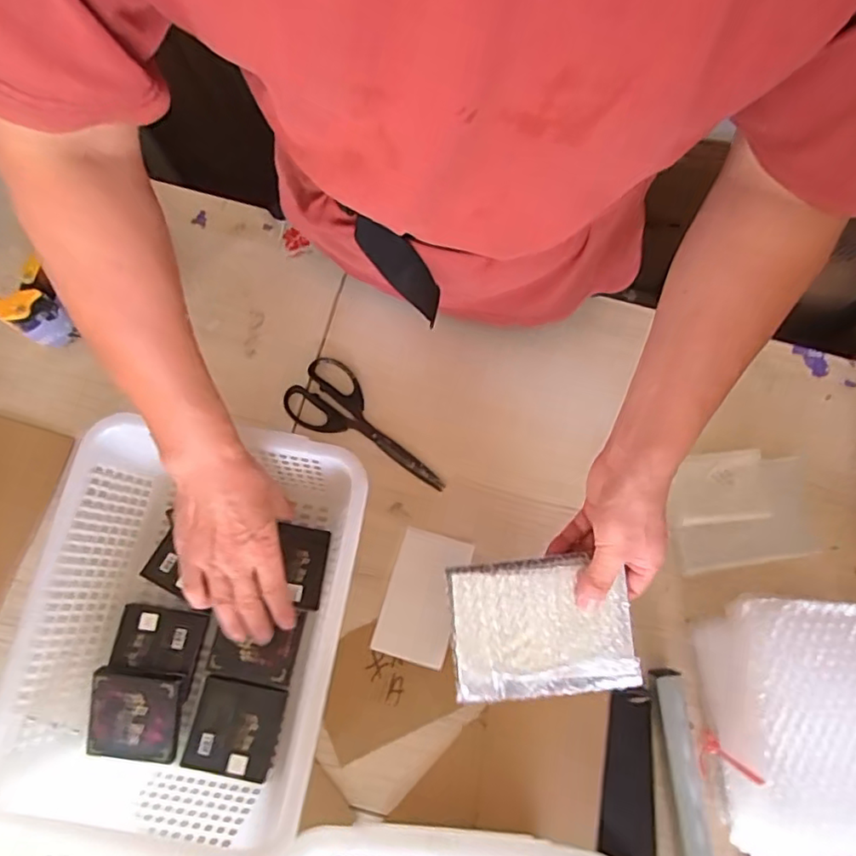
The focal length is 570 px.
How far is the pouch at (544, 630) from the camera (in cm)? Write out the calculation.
Opposite edges: (452, 636), (630, 619)
Physical span parallel to the image plane ≈ 15.7 cm
Span in pixels = sqrt((630 - 452)^2 + (636 - 619)^2) = 179 px
Distance = focal length * physical span / span in pixels = 570 * 15.7 / 179 = 50.0 cm
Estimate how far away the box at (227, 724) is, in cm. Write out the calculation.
Opposite edges: (245, 683), (224, 776)
Physical span parallel to the image plane ≈ 9.1 cm
Span in pixels = sqrt((245 - 224)^2 + (776 - 683)^2) = 95 px
Distance = focal length * physical span / span in pixels = 570 * 9.1 / 95 = 54.6 cm
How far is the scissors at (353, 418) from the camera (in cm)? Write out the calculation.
Opposite edges: (284, 409), (445, 484)
Physical span parallel to the image plane ≈ 19.7 cm
Span in pixels = sqrt((445 - 284)^2 + (484 - 409)^2) = 178 px
Distance = focal length * physical span / span in pixels = 570 * 19.7 / 178 = 63.1 cm
